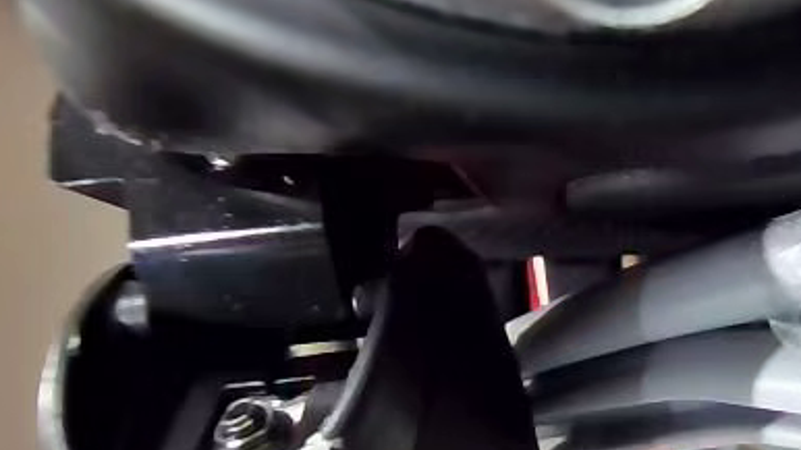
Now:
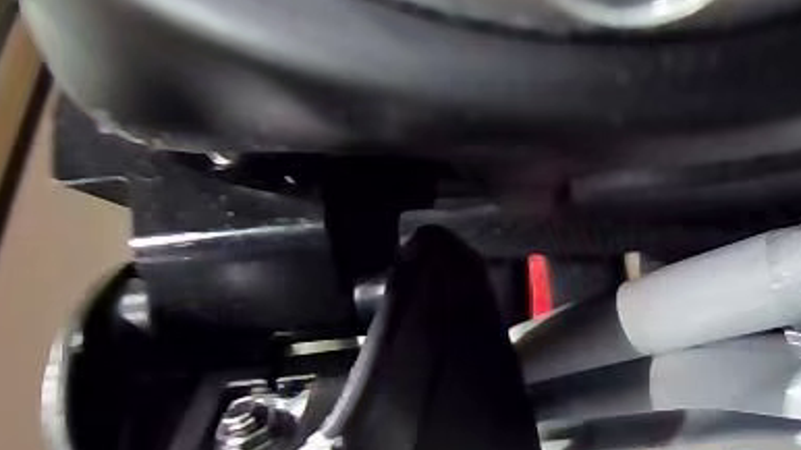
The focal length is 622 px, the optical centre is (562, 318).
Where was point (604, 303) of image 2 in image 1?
on the gripper
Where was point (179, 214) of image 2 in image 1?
on the gripper
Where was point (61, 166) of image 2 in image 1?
on the gripper
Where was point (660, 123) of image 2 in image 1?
on the gripper
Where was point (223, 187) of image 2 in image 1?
on the gripper
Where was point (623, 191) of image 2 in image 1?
on the gripper
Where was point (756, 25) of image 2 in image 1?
on the gripper
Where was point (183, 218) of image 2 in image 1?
on the gripper
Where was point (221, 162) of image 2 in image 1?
on the gripper
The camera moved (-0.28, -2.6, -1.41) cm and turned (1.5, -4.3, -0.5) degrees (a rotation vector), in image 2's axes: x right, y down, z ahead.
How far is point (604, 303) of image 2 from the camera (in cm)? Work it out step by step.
Same point in image 1: it moves with the camera, so can't triangulate
Estimated depth ≈ 8.3 cm
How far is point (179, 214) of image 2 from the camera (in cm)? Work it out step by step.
Same point in image 1: it moves with the camera, so can't triangulate
Estimated depth ≈ 6.0 cm
